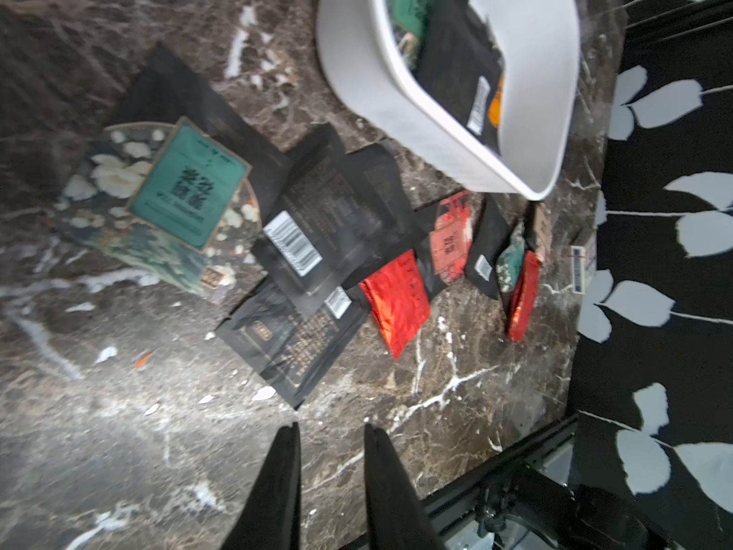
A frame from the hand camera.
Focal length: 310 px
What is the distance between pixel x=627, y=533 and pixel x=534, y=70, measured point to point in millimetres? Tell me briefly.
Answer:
Straight-line distance, pixel x=627, y=533 to pixel x=534, y=70: 445 millimetres.
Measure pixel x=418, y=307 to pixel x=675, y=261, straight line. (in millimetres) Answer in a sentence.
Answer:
The distance from pixel x=418, y=307 to pixel x=675, y=261 is 617 millimetres.
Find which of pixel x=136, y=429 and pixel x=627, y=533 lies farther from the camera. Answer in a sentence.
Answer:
Between pixel x=136, y=429 and pixel x=627, y=533, the greater distance from the camera belongs to pixel x=627, y=533.
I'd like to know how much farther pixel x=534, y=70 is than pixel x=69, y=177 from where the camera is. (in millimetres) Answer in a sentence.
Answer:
Compared with pixel x=69, y=177, pixel x=534, y=70 is farther from the lens by 181 millimetres.
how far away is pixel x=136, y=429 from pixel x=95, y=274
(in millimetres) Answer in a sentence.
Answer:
From pixel x=95, y=274 to pixel x=136, y=429 it is 73 millimetres.
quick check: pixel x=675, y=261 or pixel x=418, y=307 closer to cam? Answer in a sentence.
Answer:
Of the two, pixel x=675, y=261 and pixel x=418, y=307, the one nearest the camera is pixel x=418, y=307.
